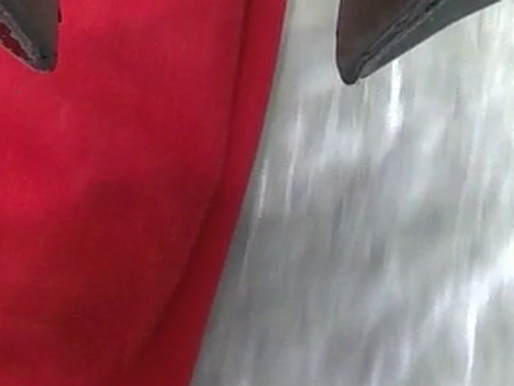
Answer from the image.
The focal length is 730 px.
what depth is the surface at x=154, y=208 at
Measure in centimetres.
18.2 centimeters
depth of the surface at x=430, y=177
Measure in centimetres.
17.6 centimeters
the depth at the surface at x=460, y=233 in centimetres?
16.8 centimeters
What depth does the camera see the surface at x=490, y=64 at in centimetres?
18.4 centimeters
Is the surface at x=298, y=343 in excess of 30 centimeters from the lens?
no
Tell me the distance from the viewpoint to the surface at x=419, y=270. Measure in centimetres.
16.7 centimeters
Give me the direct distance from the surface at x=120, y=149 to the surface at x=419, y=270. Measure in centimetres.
7.9 centimeters
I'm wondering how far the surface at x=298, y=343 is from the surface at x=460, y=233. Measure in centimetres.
4.3 centimeters
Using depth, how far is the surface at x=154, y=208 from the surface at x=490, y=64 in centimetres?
9.0 centimeters
